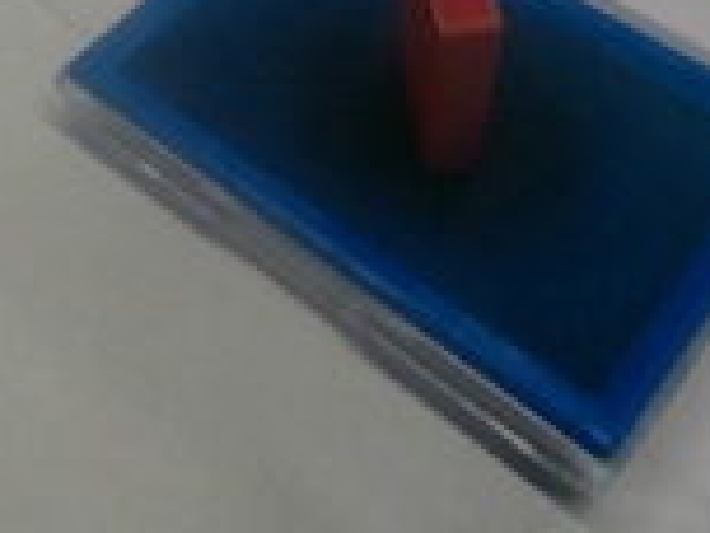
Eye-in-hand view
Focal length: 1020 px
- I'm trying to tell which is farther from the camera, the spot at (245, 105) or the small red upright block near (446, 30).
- The spot at (245, 105)
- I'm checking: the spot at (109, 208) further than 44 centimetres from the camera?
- No
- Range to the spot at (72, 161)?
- ~22.0 centimetres
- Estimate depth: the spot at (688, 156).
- ~20.3 centimetres
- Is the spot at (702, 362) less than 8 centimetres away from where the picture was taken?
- No
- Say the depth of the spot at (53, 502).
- ~18.5 centimetres
